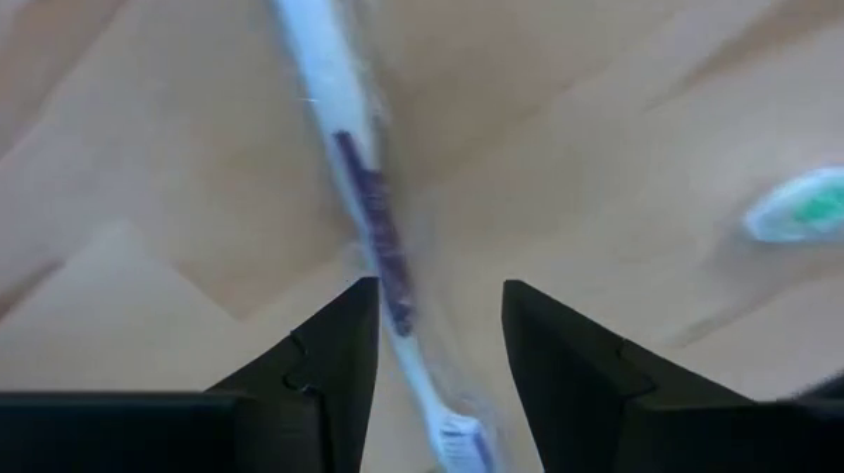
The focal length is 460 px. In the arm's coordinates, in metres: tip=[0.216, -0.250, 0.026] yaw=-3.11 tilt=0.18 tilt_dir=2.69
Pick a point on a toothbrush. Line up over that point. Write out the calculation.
Toothbrush: at (310, 3)
Going straight down, the gripper lands at: (418, 255)
Error right in the picture ≈ -0.025 m
Error up in the picture ≈ 0.065 m
Picture right, in the arm's axes = (cos(yaw), sin(yaw)) = (cos(-3.11), sin(-3.11)) = (-1.000, -0.032)
Picture up, in the arm's axes = (-sin(yaw), cos(yaw)) = (0.032, -1.000)
Move = error right × picture right + error up × picture up = -0.025 × (-1.000, -0.032) + 0.065 × (0.032, -1.000) = (0.027, -0.064) m
Target = tip + move = (0.216, -0.250) + (0.027, -0.064) = (0.243, -0.314) m
Length of the move = √(0.027² + (-0.064)²) = 0.069 m
Lined up before moving (within 0.02 m)? 0.069 ≥ 0.02, so no
